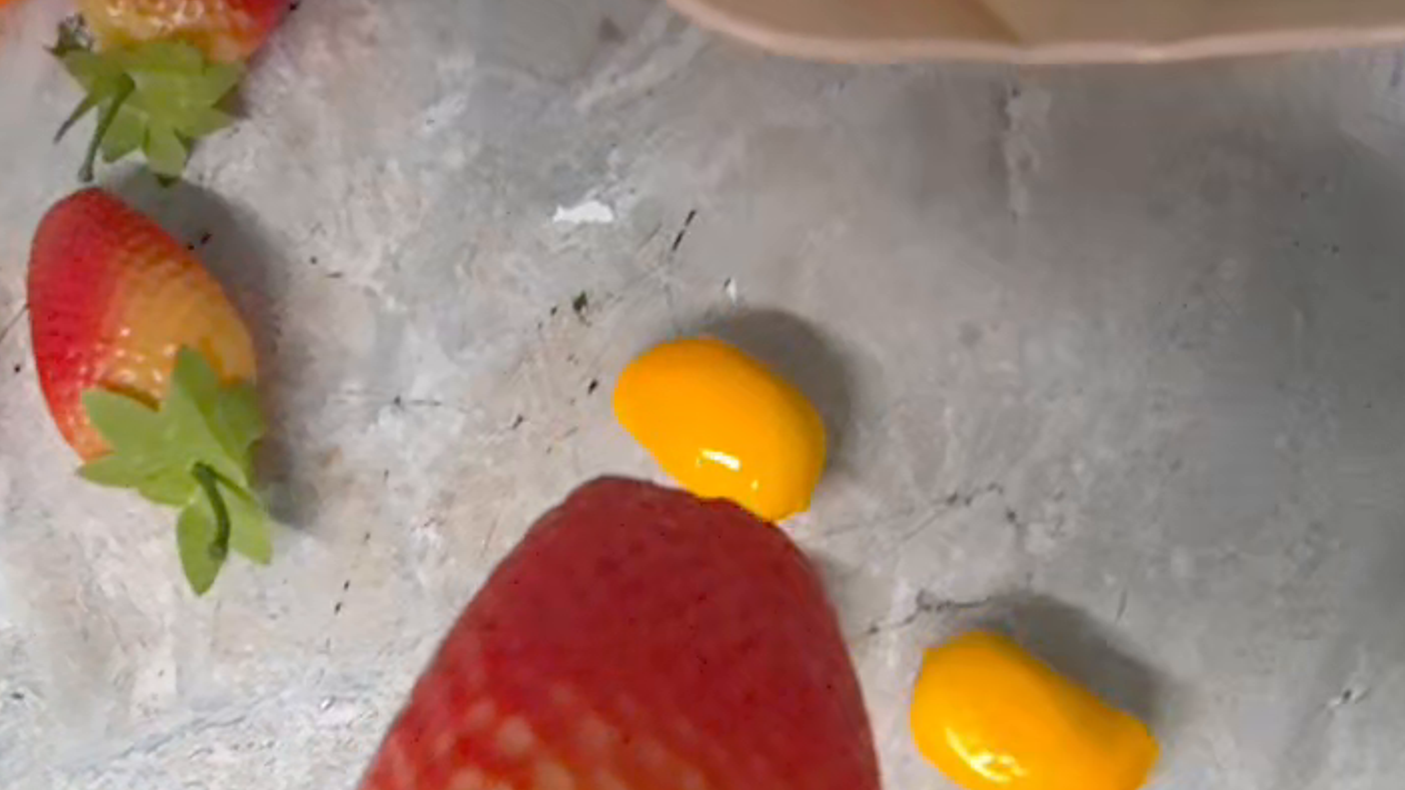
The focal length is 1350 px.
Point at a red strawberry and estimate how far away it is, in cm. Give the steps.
Position in the image: (151, 365)
Opposite edges: (63, 200), (240, 553)
Size in the image = sqrt((240 - 63)^2 + (553 - 200)^2) = 395 px
Real size: about 7.3 cm
Distance = focal length * real size / size in the image = 1350 * 7.3 / 395 = 24.9 cm
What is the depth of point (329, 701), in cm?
26.1
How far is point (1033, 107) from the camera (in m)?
0.240
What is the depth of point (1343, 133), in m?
0.229
